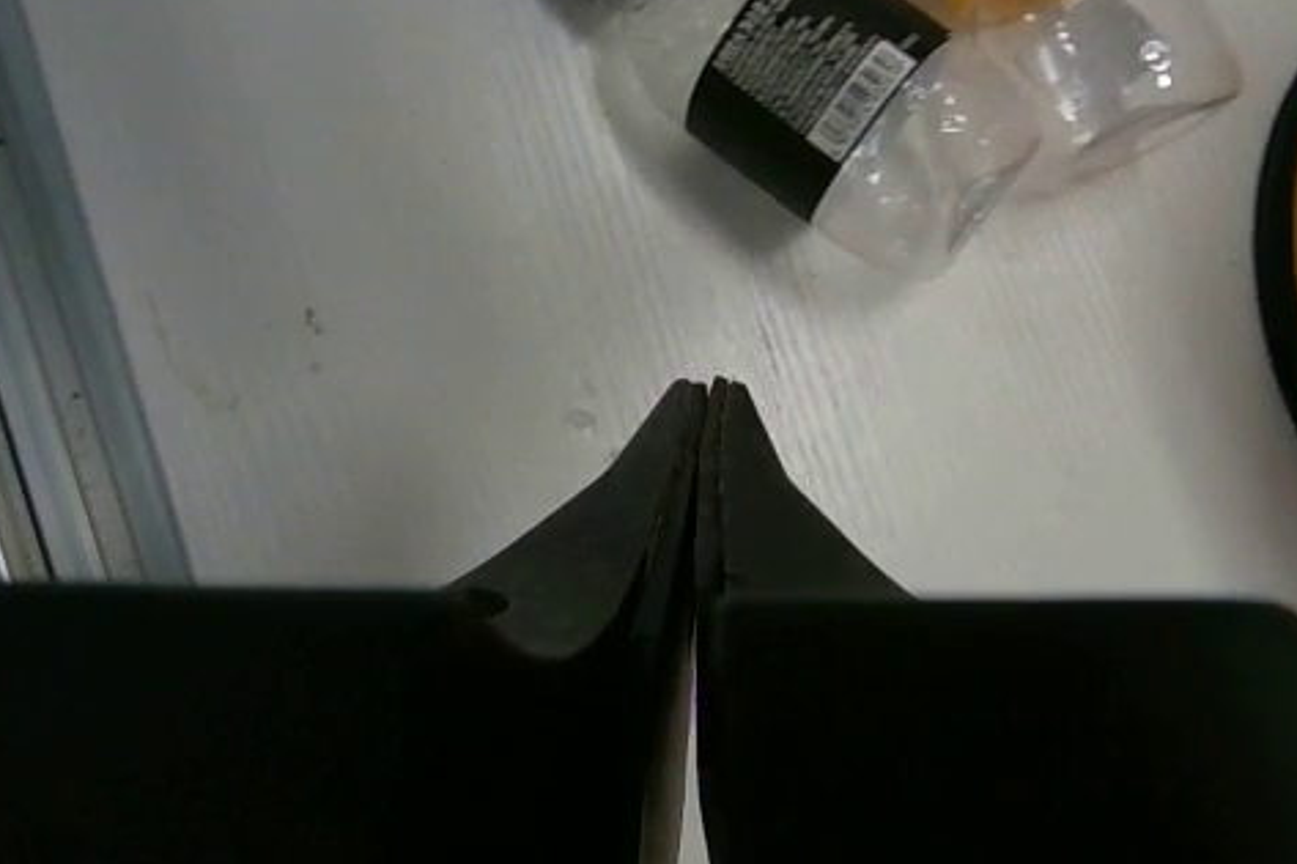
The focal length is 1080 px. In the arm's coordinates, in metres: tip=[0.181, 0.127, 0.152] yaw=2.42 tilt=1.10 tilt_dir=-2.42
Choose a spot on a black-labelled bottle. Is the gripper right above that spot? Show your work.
Black-labelled bottle: pixel (837, 94)
Where the gripper would land: (596, 454)
Error right in the picture: about 0.046 m
Error up in the picture: about 0.082 m
Picture right, in the arm's axes = (cos(yaw), sin(yaw)) = (cos(2.42), sin(2.42)) = (-0.751, 0.661)
Picture up, in the arm's axes = (-sin(yaw), cos(yaw)) = (-0.661, -0.751)
Move = error right * picture right + error up * picture up = 0.046 * (-0.751, 0.661) + 0.082 * (-0.661, -0.751) = (-0.089, -0.031) m
Target = tip + move = (0.181, 0.127) + (-0.089, -0.031) = (0.092, 0.096) m
Length of the move = sqrt((-0.089)^2 + (-0.031)^2) = 0.094 m
Lined up (within 0.02 m)? 0.094 >= 0.02, so no
